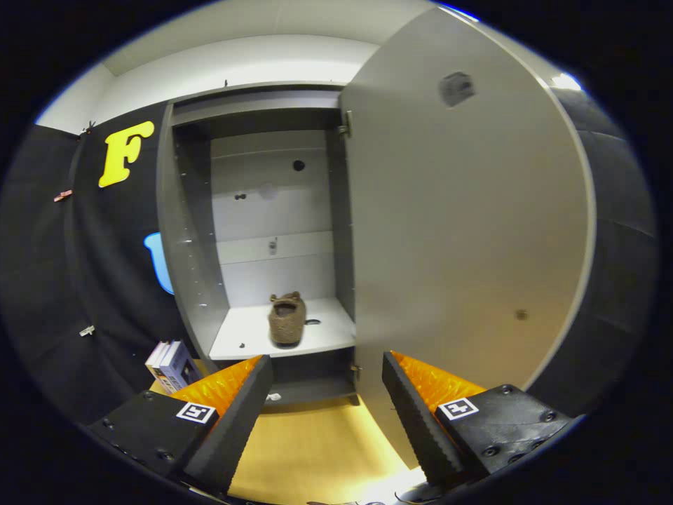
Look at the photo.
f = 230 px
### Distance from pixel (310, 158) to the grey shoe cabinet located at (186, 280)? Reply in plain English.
My estimate is 504 millimeters.

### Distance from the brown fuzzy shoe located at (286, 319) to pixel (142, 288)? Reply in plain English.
My estimate is 626 millimeters.

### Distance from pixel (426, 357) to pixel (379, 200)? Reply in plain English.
My estimate is 241 millimeters.

